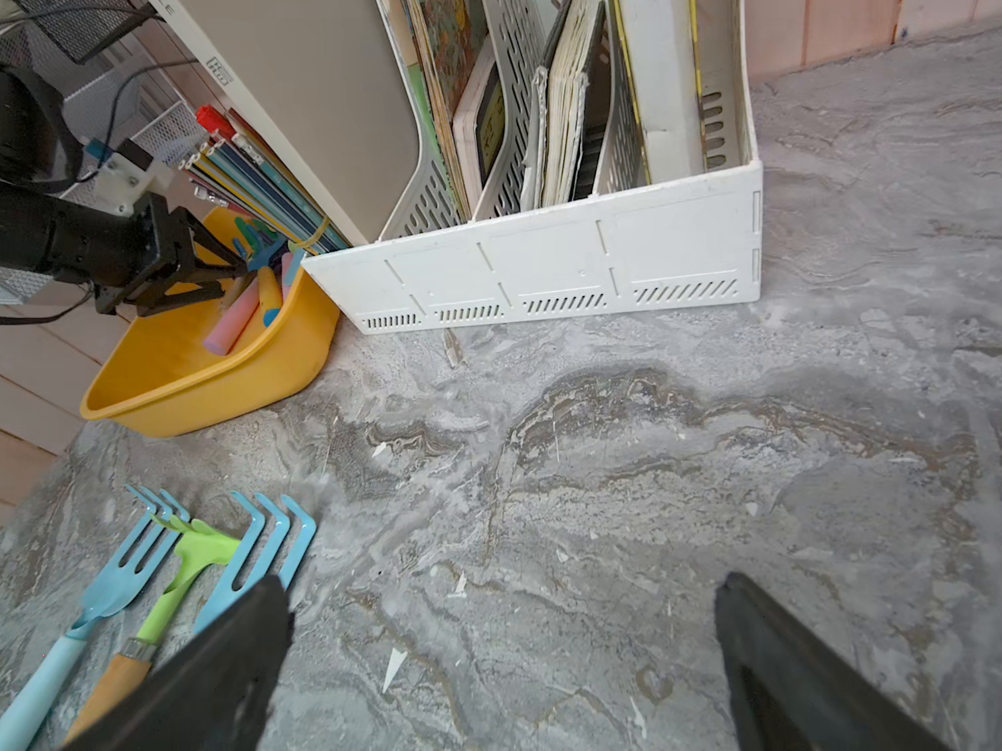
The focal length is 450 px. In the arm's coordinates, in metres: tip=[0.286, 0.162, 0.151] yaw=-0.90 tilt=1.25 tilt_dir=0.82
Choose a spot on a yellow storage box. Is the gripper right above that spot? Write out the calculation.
Yellow storage box: pixel (193, 390)
Going straight down, the gripper lands at: (644, 700)
Offset right in the image ~ -0.326 m
Offset up in the image ~ 0.205 m
Image right, in the arm's axes = (cos(yaw), sin(yaw)) = (cos(-0.90), sin(-0.90)) = (0.622, -0.783)
Image up, in the arm's axes = (-sin(yaw), cos(yaw)) = (0.783, 0.622)
Move = offset right * image right + offset up * image up = -0.326 * (0.622, -0.783) + 0.205 * (0.783, 0.622) = (-0.042, 0.383) m
New position = tip + move = (0.286, 0.162) + (-0.042, 0.383) = (0.244, 0.545) m
Distance to move = sqrt((-0.042)**2 + 0.383**2) = 0.385 m
Lined up (within 0.02 m)? 0.385 >= 0.02, so no
